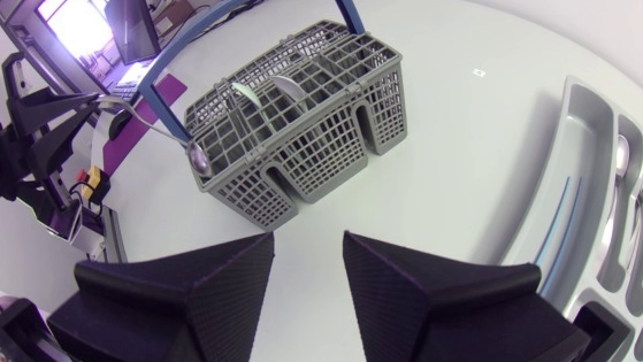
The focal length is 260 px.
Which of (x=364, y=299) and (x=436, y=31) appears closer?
(x=364, y=299)

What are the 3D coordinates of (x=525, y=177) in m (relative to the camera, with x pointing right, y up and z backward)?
(0.231, 0.001, -0.231)

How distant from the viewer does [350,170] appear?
29.3 centimetres

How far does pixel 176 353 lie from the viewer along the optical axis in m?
0.03

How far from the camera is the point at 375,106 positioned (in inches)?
9.63

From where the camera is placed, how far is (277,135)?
0.21 m

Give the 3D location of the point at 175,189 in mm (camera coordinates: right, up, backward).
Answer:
(-253, -16, -405)

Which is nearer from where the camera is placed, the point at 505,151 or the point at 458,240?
the point at 458,240

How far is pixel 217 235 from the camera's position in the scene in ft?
1.08

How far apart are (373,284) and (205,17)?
216 mm

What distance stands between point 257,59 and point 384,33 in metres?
0.28

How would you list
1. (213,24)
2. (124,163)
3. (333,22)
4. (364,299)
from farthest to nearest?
(213,24)
(124,163)
(333,22)
(364,299)

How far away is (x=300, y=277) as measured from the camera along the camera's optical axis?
0.27 m

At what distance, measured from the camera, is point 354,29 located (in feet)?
0.79

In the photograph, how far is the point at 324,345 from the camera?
0.22m

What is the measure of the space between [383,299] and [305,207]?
0.788 ft

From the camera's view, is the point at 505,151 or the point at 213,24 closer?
the point at 505,151

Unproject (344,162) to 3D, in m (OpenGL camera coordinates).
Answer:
(0.025, 0.020, -0.278)

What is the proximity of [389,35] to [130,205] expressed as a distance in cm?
62.0

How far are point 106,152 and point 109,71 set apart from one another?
4.28 meters

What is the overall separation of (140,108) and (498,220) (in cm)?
90.8

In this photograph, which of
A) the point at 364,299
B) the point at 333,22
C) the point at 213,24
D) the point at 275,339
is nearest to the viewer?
the point at 364,299

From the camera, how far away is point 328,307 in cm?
24.1
